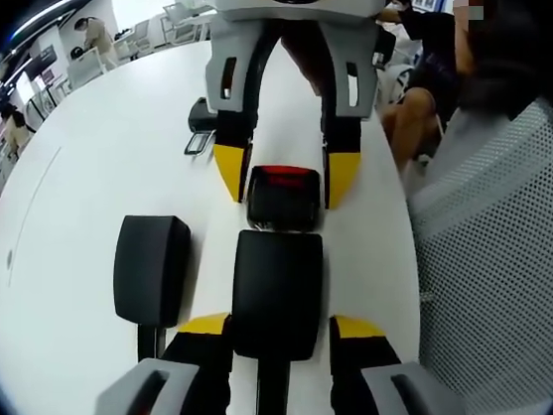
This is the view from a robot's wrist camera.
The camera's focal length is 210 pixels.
Would you say the spot at x=128, y=113 or the spot at x=409, y=281 is farther from the camera? Answer in JSON.
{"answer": "spot at x=128, y=113"}
Depth to the spot at x=243, y=112, please. (Unit: centimeters) Answer in JSON.
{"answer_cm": 12.6}
Is distance camera to the spot at x=355, y=163 smaller than 10 centimeters? Answer in JSON.
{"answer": false}
